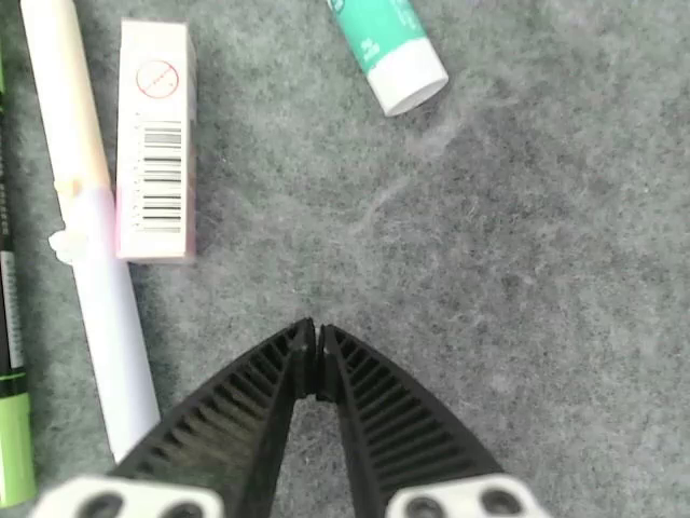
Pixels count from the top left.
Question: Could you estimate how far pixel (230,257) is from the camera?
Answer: 0.151 m.

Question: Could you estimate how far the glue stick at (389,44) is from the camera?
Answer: 0.146 m.

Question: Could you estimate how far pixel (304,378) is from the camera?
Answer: 0.120 m.

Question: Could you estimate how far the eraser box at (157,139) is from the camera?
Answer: 0.138 m.

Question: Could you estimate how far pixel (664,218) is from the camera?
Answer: 0.174 m.

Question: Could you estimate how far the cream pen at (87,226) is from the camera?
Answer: 0.133 m.

